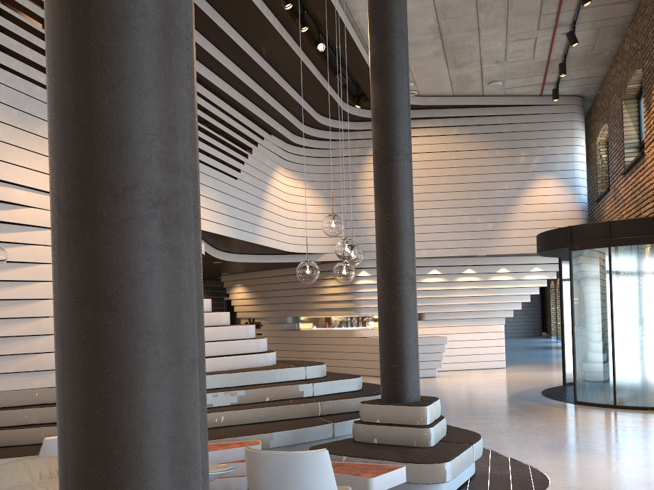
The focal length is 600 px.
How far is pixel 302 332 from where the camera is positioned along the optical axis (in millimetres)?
15551

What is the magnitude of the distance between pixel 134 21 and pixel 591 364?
30.0 ft

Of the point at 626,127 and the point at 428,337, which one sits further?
the point at 428,337

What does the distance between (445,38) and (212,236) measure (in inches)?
204

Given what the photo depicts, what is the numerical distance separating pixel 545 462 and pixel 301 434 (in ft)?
8.11

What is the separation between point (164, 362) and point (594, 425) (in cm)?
754

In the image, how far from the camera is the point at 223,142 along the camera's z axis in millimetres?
10448

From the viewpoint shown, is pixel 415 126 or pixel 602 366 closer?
pixel 602 366

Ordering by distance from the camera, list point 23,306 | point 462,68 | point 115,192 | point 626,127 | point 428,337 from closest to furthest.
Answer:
point 115,192 < point 23,306 < point 626,127 < point 462,68 < point 428,337

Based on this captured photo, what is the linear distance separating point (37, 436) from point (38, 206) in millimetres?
2262

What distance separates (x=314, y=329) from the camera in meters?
15.7

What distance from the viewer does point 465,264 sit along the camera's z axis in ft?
46.5

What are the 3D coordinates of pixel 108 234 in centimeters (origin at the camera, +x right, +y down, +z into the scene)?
(-51, -2, 140)

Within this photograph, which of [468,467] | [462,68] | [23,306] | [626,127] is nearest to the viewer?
[468,467]

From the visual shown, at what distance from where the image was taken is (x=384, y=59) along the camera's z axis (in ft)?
19.3

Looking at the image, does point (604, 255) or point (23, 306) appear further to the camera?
point (604, 255)

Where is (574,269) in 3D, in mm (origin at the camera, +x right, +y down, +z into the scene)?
(3836, 391, 9446)

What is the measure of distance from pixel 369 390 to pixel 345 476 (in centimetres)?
328

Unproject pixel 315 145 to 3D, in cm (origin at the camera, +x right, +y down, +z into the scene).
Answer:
(-26, -219, 1377)

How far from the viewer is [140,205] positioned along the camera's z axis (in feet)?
4.69

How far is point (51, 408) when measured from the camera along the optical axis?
5829 millimetres

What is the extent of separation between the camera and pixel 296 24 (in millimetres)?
9582

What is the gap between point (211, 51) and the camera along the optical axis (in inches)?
362
